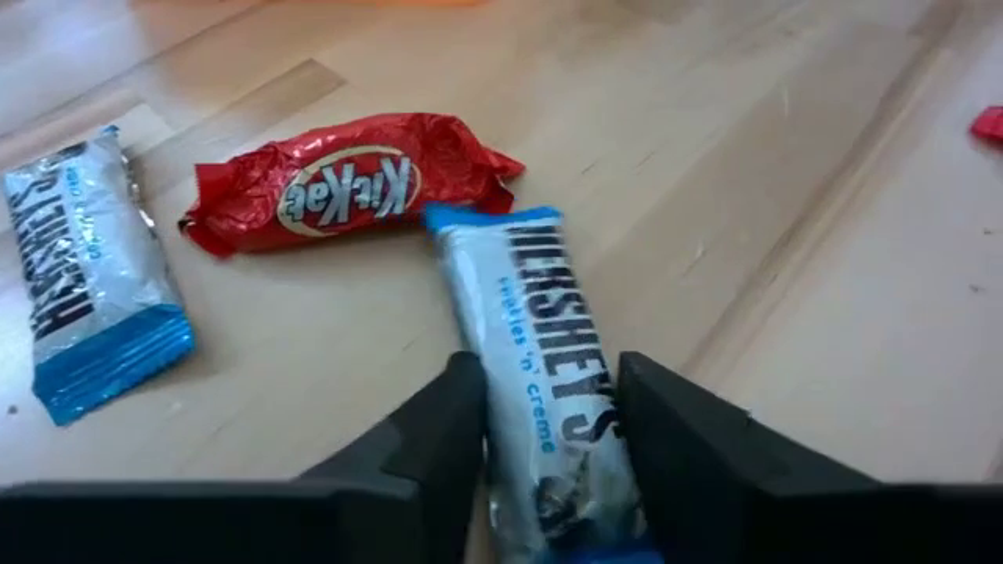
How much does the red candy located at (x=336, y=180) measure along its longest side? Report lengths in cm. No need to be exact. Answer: Somewhere around 8 cm.
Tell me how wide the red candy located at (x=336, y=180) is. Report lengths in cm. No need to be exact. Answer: Close to 3 cm.
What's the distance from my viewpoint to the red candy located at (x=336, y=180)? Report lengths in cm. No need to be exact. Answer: It's about 12 cm away.
